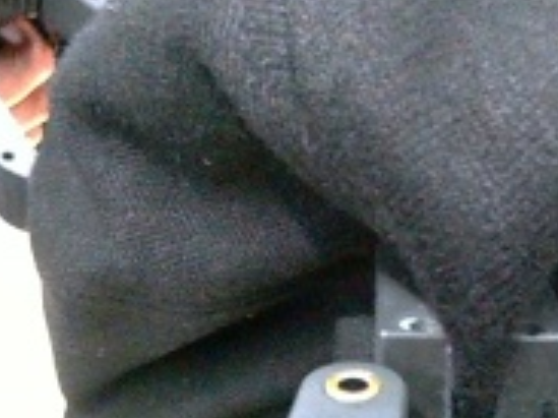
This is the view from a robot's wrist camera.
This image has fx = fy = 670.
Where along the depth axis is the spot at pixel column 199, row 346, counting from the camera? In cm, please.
13.1 cm
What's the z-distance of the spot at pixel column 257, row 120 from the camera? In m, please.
0.096 m
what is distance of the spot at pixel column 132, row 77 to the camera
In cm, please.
10.7 cm
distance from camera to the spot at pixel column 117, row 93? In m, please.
0.109 m
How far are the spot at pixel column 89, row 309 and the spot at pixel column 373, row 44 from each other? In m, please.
0.067 m
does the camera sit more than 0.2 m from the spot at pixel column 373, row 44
no
